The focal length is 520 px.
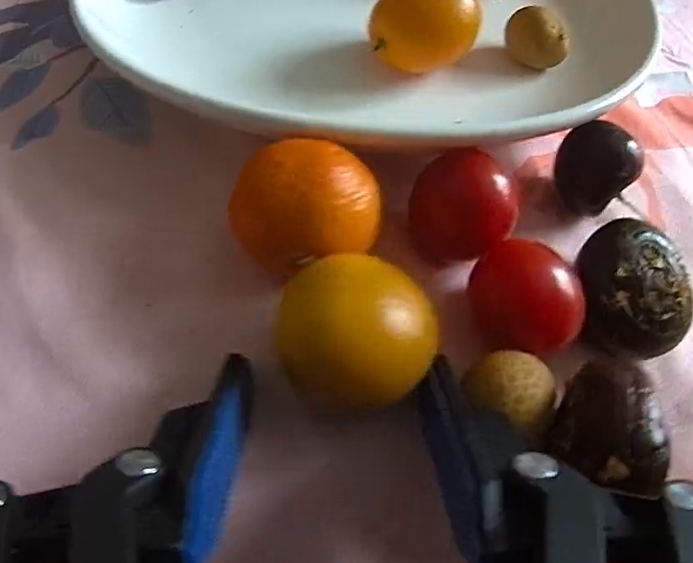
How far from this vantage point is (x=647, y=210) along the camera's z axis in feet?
0.528

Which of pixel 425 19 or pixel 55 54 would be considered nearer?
pixel 425 19

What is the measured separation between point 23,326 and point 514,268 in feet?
0.443

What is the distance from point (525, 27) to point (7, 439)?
0.214 m

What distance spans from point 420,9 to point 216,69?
0.074 m

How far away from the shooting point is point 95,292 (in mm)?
136

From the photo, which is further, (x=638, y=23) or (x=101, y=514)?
(x=638, y=23)

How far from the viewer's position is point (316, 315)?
105 mm

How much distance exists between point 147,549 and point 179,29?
0.600ft

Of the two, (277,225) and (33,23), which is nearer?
(277,225)

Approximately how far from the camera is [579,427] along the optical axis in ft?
0.324

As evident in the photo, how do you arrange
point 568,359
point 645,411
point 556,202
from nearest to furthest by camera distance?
point 645,411 < point 568,359 < point 556,202

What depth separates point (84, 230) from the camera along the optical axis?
0.144 meters

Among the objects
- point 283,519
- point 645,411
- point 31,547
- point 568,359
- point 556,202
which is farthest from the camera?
point 556,202

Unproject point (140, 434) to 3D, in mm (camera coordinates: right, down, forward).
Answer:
(-51, 39, 119)

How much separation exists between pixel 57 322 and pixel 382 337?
93mm

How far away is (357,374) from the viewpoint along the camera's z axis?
0.342ft

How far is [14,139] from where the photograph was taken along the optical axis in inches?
6.26

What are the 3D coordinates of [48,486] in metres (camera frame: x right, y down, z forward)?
(-0.076, 0.055, 0.110)

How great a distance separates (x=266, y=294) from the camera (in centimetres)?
13.9

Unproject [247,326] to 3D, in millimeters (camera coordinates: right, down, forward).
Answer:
(-26, 12, 135)

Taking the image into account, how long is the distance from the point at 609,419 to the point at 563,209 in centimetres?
8.4

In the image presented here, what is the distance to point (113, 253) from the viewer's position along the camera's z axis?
0.464 ft
